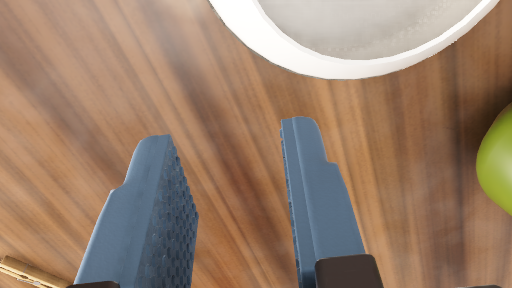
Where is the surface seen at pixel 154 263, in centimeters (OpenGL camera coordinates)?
(-2.3, -2.7, -9.1)

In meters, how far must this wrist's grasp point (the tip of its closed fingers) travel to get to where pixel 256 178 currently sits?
0.20

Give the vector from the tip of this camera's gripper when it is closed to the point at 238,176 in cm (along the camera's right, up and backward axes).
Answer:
(-0.7, -1.7, -19.2)

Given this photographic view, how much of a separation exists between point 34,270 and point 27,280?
0.01 metres

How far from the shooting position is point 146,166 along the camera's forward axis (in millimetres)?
108

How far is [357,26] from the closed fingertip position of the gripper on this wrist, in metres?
0.13

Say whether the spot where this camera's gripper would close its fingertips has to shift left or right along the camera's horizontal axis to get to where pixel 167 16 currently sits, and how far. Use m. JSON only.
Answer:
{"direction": "left", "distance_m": 0.047}

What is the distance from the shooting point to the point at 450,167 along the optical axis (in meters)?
0.32

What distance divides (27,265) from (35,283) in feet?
0.06

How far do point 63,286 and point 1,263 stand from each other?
6.0cm

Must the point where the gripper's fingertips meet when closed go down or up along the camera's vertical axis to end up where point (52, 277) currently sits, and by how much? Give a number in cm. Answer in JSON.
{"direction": "down", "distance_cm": 12.2}

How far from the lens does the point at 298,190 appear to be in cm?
9.4

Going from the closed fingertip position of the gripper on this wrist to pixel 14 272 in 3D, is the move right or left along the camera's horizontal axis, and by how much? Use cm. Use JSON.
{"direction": "left", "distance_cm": 22.0}

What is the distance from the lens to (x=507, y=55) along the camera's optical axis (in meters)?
0.26

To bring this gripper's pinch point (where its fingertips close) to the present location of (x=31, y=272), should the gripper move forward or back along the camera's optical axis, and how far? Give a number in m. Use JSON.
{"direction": "forward", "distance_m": 0.252}

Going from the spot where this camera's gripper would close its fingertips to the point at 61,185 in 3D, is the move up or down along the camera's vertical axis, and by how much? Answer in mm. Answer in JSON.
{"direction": "down", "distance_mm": 24}

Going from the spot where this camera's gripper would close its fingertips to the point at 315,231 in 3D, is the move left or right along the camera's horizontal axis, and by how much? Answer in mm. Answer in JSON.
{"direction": "right", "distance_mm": 19}

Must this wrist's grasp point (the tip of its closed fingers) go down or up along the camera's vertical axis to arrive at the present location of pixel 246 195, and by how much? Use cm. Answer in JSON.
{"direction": "down", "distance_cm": 3.4}

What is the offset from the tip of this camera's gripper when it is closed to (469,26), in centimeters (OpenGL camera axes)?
(9.4, 5.7, -3.4)

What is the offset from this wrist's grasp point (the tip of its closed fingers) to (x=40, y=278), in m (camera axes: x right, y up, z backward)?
(-0.200, -0.120, -0.255)
